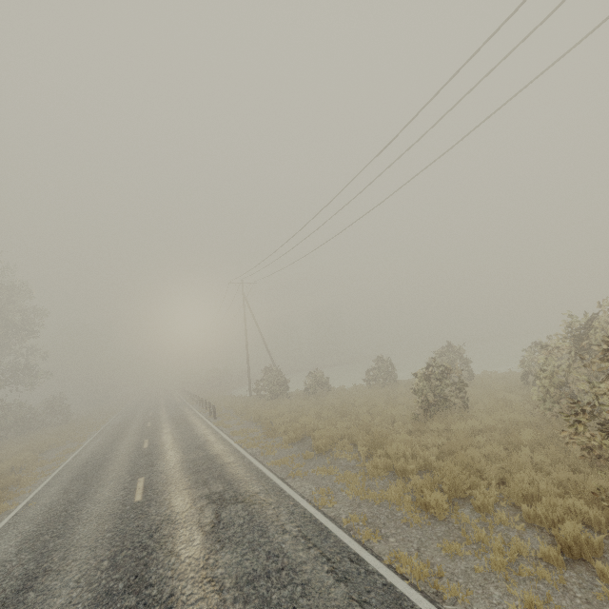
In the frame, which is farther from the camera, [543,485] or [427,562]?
[543,485]

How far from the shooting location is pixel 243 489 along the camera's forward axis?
8484mm

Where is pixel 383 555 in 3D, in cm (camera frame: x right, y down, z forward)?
(138, 434, 527)

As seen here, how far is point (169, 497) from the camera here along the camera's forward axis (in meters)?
8.62

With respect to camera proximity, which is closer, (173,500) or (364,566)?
(364,566)

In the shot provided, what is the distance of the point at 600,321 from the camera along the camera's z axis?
9.28 meters

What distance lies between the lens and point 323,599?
14.2ft

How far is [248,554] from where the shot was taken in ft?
18.2

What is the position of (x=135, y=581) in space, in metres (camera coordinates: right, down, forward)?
(-2.90, 4.77, 5.23)

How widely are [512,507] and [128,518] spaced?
8867mm

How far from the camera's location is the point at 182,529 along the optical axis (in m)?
6.75

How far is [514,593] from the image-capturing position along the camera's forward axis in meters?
4.16

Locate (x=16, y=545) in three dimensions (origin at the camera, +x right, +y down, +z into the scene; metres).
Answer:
(-6.96, 5.84, 7.37)

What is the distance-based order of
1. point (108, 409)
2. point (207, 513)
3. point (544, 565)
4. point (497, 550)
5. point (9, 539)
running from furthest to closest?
point (108, 409), point (9, 539), point (207, 513), point (497, 550), point (544, 565)

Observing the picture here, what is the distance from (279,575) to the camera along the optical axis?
491 cm

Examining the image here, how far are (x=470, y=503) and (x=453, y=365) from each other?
15134 mm

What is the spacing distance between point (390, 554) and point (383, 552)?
21cm

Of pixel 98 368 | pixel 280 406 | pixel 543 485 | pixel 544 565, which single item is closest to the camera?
pixel 544 565

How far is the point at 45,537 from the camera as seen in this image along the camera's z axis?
7.52 metres

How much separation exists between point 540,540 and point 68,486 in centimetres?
1430

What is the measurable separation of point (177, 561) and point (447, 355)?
62.1 feet

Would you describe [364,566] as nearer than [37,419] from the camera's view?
Yes
